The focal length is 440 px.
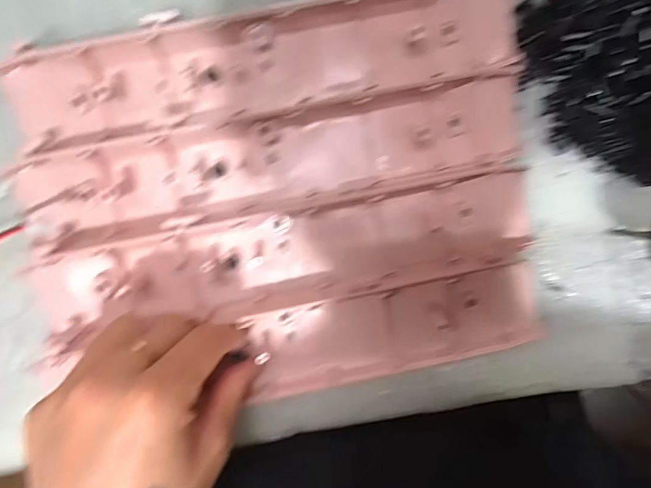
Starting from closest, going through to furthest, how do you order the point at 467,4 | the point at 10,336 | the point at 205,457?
the point at 205,457 → the point at 467,4 → the point at 10,336

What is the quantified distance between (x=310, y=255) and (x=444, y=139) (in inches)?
3.99

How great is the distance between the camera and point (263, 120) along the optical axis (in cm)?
24.3

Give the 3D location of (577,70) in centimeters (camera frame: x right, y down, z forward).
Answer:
(14.1, -9.7, 23.3)

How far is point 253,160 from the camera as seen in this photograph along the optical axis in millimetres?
254

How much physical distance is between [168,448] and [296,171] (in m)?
0.147

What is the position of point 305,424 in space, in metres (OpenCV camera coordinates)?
(-0.011, 0.108, 0.265)

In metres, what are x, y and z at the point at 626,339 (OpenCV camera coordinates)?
(0.178, 0.056, 0.246)

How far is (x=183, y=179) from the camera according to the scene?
255 mm

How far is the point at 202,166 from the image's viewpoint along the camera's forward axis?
0.251 meters

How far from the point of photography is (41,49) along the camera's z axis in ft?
0.810

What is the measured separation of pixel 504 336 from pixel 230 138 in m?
0.192

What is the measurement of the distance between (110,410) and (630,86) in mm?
289

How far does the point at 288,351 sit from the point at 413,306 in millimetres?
77

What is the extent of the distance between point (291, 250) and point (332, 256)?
0.95 inches

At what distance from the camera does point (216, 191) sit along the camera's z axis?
0.827ft

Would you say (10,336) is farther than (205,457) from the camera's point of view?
Yes

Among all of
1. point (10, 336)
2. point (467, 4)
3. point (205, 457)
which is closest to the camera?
point (205, 457)

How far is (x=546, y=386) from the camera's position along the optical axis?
0.823ft

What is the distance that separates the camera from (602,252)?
9.76 inches

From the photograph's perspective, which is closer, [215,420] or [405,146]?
[215,420]

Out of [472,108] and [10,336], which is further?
[10,336]

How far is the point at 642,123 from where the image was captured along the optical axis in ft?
0.752
